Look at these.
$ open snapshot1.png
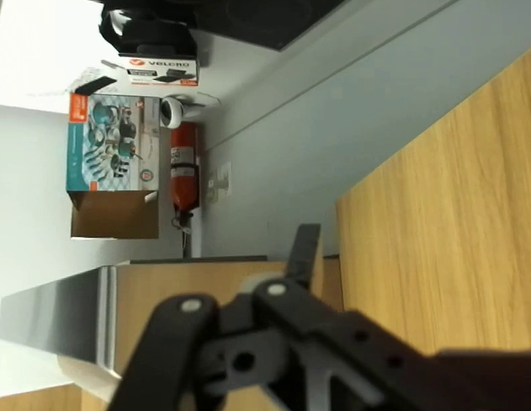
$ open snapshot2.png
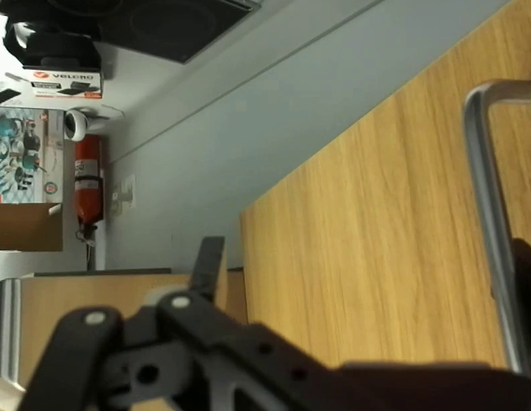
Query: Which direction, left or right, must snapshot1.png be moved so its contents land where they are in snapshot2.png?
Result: left
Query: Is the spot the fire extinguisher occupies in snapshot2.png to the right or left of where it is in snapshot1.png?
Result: left
